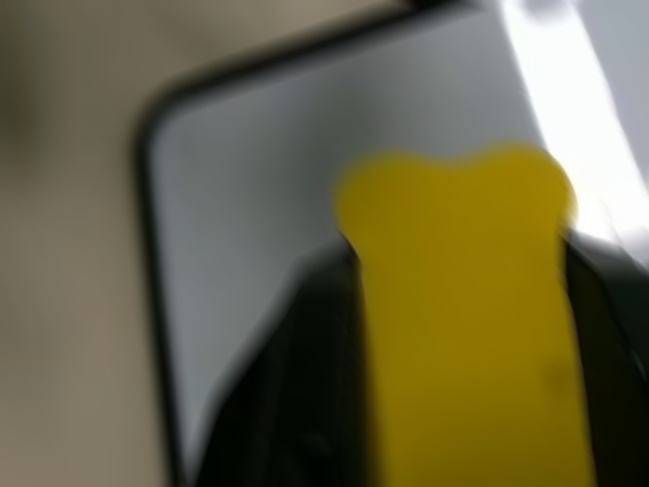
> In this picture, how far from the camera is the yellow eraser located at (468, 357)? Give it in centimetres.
8.5 cm
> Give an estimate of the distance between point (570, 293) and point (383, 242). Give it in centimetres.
2.7 cm
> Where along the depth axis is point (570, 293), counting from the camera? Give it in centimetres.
8.7 cm
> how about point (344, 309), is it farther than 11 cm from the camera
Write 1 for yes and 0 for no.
0
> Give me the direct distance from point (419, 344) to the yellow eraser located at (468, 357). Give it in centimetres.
0.7 cm
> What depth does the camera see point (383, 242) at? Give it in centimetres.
9.3 cm
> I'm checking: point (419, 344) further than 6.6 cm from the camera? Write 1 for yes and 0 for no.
1
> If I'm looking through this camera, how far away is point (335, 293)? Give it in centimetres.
8.4 cm
